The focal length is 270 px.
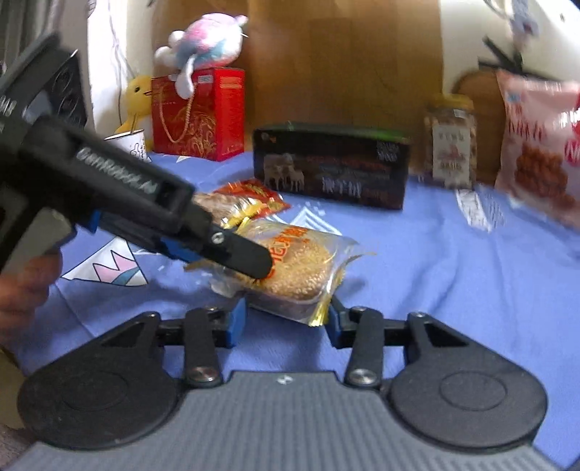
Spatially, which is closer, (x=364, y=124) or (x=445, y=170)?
(x=445, y=170)

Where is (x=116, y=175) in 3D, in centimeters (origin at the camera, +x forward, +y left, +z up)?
(7.8, 5.7, 1.9)

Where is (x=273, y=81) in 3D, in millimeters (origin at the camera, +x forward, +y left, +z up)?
(521, 18, 326)

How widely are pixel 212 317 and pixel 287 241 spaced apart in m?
0.068

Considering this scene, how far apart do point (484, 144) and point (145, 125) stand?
737 mm

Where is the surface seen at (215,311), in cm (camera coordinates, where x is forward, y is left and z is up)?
(9.7, 2.5, -3.0)

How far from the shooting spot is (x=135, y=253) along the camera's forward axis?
23.0cm

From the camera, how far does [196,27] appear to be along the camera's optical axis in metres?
0.398

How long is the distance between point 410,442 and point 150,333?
7.6 cm

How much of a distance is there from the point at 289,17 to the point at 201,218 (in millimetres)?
547

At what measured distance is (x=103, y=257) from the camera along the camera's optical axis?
0.225 m

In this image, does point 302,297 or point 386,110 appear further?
point 386,110

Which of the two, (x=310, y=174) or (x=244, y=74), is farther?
(x=244, y=74)

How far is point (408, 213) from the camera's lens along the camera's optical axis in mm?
286

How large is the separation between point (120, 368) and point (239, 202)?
0.237 metres

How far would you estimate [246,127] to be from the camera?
23.75 inches

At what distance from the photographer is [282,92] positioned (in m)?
0.526

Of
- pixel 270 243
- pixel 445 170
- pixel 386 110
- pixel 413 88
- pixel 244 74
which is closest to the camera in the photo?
pixel 270 243

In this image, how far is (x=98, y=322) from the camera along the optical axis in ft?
0.513

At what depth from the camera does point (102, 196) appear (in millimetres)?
78

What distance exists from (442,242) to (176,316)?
23.0 centimetres

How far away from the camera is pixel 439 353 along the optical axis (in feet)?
0.191

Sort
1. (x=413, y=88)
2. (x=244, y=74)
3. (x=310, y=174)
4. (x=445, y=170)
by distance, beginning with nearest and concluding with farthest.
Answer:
(x=310, y=174) < (x=445, y=170) < (x=413, y=88) < (x=244, y=74)
